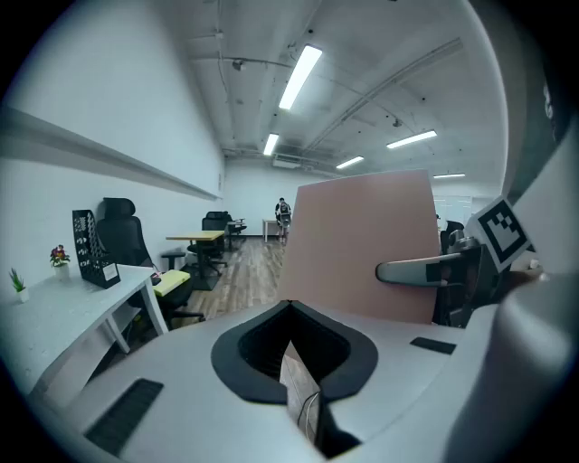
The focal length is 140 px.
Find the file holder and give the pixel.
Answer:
(90, 248)

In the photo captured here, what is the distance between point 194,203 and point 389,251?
3.183 metres

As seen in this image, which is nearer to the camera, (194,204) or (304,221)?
(304,221)

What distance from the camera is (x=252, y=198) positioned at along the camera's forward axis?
4.862 meters

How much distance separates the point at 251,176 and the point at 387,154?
16.175 feet

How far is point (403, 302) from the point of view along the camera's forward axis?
0.123 metres

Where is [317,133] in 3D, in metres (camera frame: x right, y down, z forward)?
(0.784, -2.788, 3.263)

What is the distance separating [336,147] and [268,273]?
431.9 centimetres

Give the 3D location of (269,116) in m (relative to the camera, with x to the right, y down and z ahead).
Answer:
(-0.455, -2.707, 2.562)

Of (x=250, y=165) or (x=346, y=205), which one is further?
(x=250, y=165)

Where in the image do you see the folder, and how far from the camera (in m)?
[362, 244], 0.174 m

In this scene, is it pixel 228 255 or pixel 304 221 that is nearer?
pixel 304 221

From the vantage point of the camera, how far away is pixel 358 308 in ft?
0.503

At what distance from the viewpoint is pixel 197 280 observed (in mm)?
1725

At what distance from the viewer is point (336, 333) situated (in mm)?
60

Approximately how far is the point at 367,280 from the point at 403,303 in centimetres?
5.2

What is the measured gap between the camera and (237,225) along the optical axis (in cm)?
449.6

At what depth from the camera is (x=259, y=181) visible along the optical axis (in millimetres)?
4819

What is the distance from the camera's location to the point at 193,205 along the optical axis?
7.872 feet
